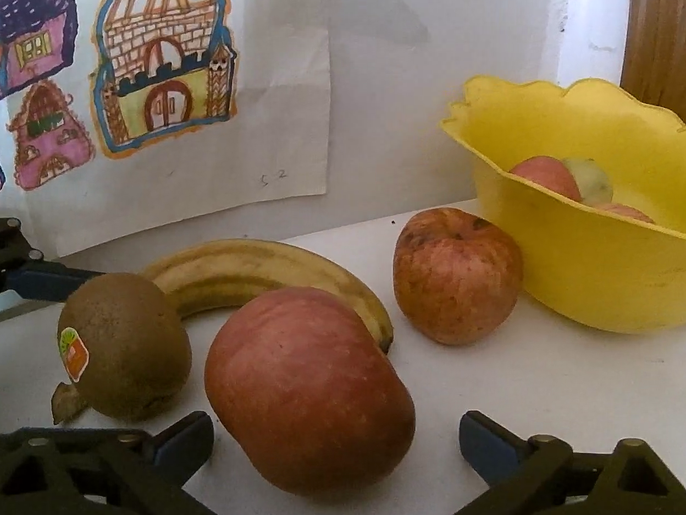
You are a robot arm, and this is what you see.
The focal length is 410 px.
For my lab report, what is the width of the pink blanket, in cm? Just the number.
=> Pink blanket not found.
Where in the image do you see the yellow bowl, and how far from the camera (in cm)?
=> (x=607, y=279), 15 centimetres
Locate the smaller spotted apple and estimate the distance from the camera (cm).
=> (x=455, y=277), 16 centimetres
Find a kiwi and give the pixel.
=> (x=126, y=345)
